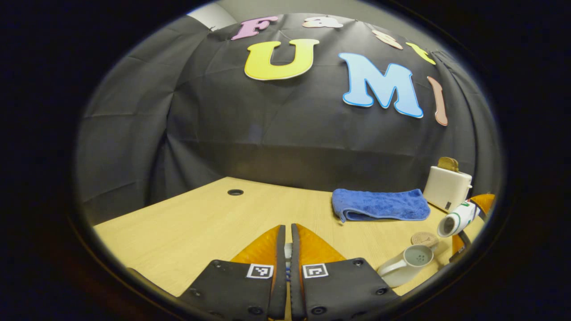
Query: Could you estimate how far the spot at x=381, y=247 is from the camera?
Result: ~21.8 cm
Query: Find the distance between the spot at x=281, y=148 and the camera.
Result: ~61.0 cm
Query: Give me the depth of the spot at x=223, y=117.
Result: ~60.5 cm
